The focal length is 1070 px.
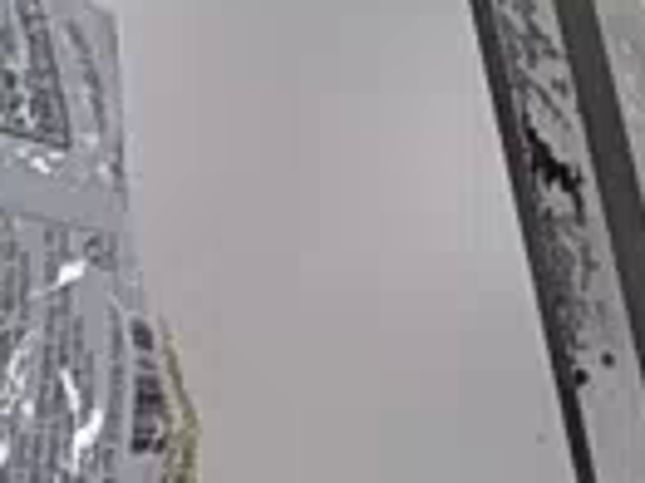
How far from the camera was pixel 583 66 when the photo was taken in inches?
117.68

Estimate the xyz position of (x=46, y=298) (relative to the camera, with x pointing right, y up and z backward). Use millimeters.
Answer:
(-61, -12, -240)

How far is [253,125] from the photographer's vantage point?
16.63 inches

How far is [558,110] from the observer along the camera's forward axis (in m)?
2.76

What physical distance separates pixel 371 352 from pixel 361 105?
0.12m

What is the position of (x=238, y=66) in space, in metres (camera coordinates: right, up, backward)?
(-0.033, 0.070, -0.425)

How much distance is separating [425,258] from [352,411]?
104 millimetres

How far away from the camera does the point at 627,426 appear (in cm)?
255.2

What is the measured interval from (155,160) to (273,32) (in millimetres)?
108

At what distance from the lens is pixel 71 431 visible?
0.24 metres

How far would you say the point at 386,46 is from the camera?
20.72 inches

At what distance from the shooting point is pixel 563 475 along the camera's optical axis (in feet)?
1.79

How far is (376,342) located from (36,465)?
0.756ft

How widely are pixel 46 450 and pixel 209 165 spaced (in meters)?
0.18

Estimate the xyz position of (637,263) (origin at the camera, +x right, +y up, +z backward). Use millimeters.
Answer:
(861, -59, -2918)

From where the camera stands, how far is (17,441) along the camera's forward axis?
0.23 m

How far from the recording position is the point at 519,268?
569mm
